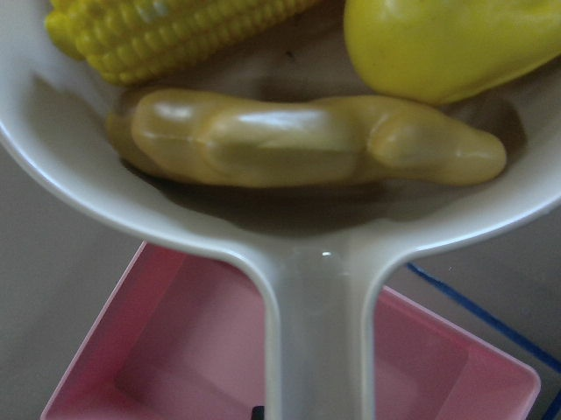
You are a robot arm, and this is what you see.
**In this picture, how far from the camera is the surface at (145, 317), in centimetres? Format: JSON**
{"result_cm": 41}

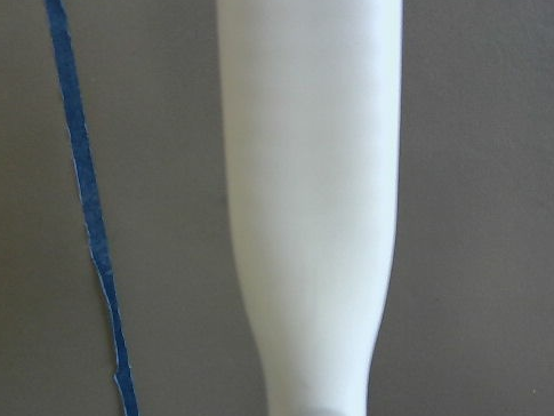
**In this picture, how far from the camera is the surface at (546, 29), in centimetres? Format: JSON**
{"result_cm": 22}

